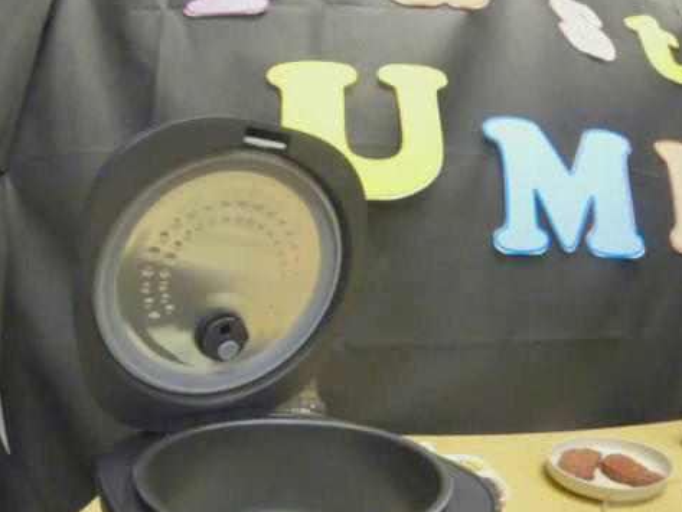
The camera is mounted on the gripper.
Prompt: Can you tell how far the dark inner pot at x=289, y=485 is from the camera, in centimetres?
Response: ~38.1 cm

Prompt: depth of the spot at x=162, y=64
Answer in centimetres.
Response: ~82.4 cm

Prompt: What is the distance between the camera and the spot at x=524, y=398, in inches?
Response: ~33.0 in

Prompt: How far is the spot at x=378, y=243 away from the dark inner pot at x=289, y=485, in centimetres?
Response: ~53.9 cm

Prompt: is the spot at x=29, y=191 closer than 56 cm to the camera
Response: no

